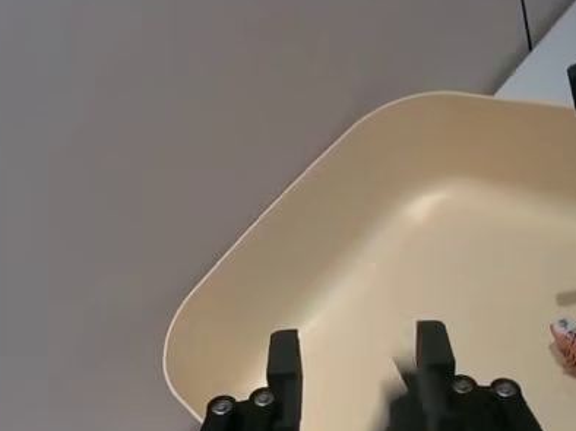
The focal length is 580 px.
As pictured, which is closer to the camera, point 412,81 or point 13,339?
point 13,339

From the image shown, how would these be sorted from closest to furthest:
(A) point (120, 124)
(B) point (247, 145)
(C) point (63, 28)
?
(C) point (63, 28) → (A) point (120, 124) → (B) point (247, 145)

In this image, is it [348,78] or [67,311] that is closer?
[67,311]

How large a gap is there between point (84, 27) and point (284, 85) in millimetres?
116

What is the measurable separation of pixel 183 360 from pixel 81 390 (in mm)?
51

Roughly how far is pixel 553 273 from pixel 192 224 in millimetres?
208

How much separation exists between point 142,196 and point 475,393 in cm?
19.4

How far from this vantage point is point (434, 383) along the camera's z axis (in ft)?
0.492

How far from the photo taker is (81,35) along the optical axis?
0.816 ft

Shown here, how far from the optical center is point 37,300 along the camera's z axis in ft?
0.869

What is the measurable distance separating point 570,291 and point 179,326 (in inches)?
8.55

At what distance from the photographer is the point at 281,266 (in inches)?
13.60

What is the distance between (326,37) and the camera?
1.118 feet

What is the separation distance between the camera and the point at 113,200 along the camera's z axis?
277mm

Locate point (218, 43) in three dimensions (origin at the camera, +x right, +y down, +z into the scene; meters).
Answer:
(-0.034, -0.086, 0.294)

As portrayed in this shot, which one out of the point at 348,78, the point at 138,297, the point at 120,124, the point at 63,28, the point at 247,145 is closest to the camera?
the point at 63,28

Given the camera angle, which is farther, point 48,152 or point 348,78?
point 348,78

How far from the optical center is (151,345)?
0.313 metres

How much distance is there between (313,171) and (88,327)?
153mm

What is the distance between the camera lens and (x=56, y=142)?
25.3cm

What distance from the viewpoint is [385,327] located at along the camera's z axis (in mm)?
343

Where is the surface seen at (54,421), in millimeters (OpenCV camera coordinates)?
(-113, 101, 285)

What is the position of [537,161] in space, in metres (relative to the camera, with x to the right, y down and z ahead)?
(0.153, -0.033, 0.343)
